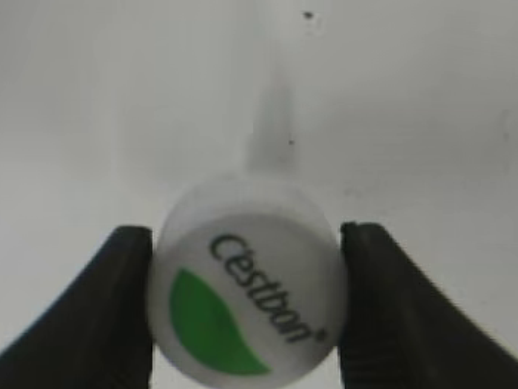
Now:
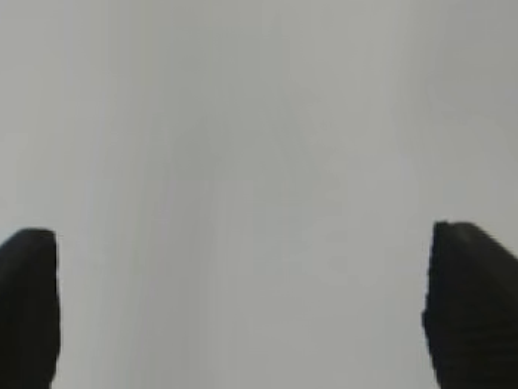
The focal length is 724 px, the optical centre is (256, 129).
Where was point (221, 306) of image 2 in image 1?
out of view
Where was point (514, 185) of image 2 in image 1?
out of view
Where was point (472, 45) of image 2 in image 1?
out of view
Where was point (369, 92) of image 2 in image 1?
out of view
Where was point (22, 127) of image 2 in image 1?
out of view
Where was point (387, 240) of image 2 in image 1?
out of view
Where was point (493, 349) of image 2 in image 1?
on the gripper
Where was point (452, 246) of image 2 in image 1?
on the gripper
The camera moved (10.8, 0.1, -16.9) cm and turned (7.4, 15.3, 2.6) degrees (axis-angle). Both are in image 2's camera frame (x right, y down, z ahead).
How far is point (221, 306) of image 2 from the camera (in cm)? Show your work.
Same point in image 1: out of view, so can't triangulate
Estimated depth ≈ 32.1 cm
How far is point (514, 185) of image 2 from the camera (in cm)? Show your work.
Same point in image 1: out of view, so can't triangulate
Estimated depth ≈ 35.9 cm
